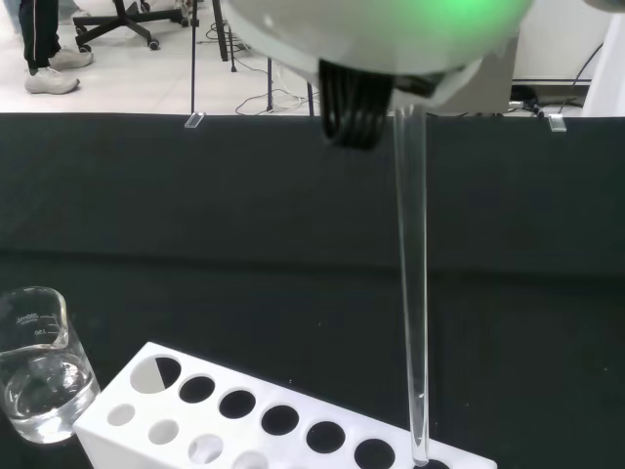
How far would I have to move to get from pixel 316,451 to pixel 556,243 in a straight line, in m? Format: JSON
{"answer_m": 0.372}
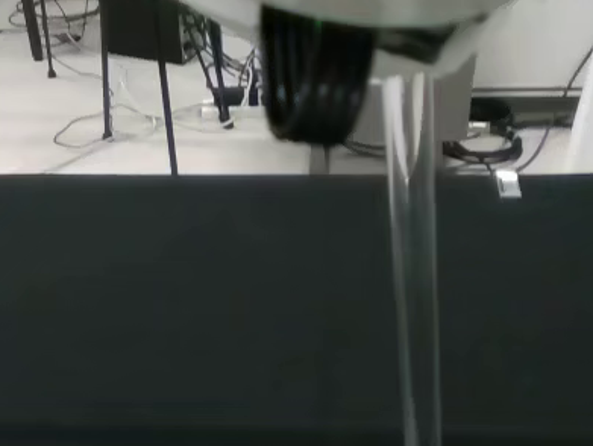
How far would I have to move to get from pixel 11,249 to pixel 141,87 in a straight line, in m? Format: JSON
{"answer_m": 2.256}
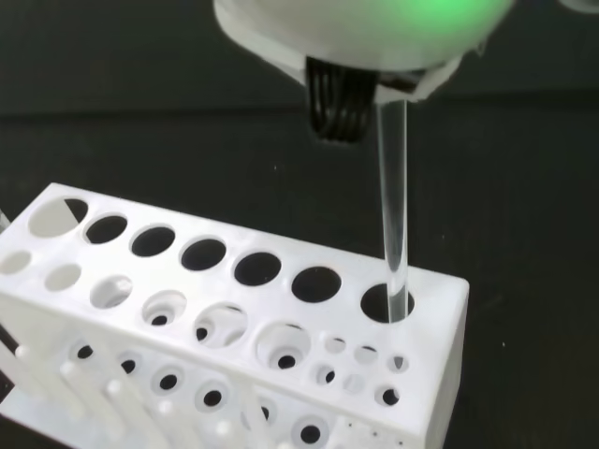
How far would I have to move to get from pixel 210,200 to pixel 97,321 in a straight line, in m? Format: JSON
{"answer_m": 0.187}
